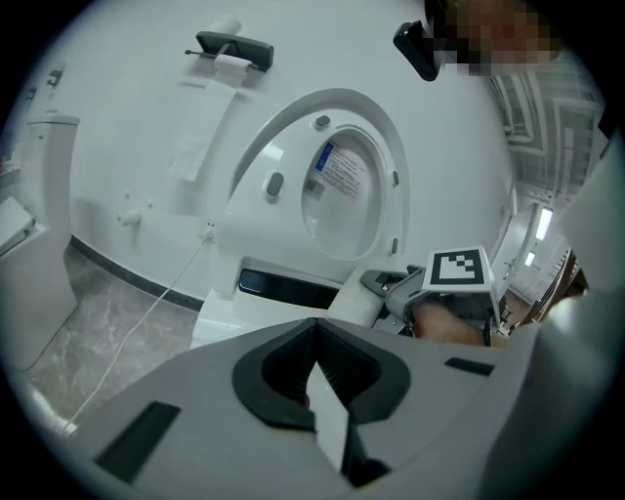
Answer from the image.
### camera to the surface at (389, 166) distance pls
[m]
0.327m.

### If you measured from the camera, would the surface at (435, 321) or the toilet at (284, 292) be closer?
The surface at (435, 321).

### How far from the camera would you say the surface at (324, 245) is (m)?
0.362m.

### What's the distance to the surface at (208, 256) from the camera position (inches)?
19.9in.

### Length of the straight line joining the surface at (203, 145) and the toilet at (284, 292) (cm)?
46.8cm.

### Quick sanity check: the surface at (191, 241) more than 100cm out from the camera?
No.

